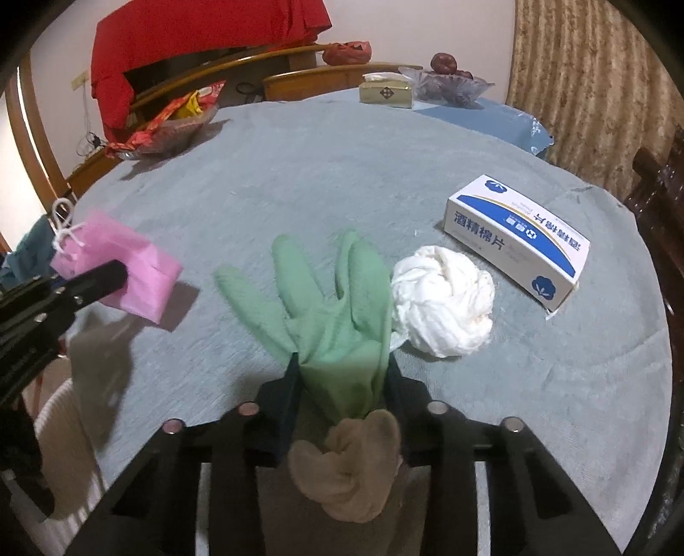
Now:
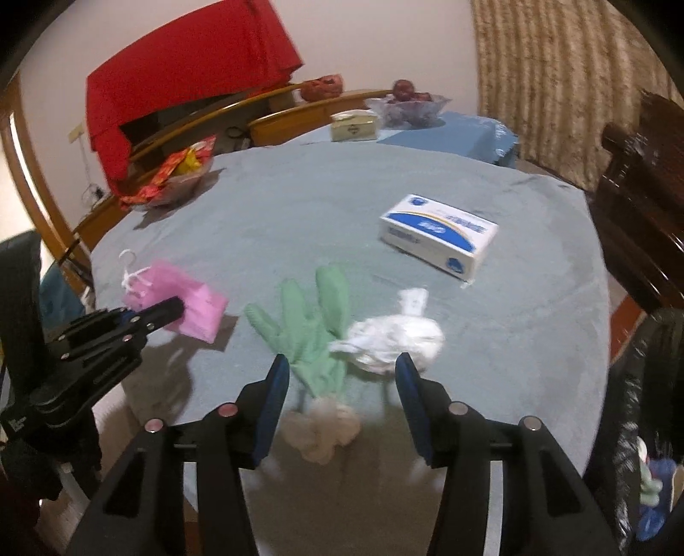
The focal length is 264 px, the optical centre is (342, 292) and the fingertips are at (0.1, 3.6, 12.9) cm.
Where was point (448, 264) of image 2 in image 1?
[534, 284]
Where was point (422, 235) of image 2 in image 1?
[508, 236]
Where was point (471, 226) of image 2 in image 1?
[563, 236]
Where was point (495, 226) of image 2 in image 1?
[587, 243]
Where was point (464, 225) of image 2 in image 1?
[555, 233]
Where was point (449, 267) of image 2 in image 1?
[534, 288]
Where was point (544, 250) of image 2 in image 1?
[614, 282]
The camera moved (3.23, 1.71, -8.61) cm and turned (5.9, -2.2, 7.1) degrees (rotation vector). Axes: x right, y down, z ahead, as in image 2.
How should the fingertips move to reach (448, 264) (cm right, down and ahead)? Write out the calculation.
Match in image 1: (534, 284)
Lens distortion: too large to triangulate
Depth ≈ 21.7 cm
Right of the camera ≈ 9.3 cm
Down from the camera ≈ -2.4 cm
Offset = (right, down, depth) - fingertips = (9.3, -2.4, 21.7) - (0.1, 3.6, 12.9) = (9.2, -6.0, 8.8) cm
Between the fingers? no
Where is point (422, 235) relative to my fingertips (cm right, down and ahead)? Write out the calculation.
Match in image 1: (508, 236)
Lens distortion: too large to triangulate
Depth ≈ 22.1 cm
Right of the camera ≈ 7.1 cm
Down from the camera ≈ -5.0 cm
Offset = (right, down, depth) - fingertips = (7.1, -5.0, 22.1) - (0.1, 3.6, 12.9) = (7.0, -8.6, 9.2) cm
Between the fingers? no
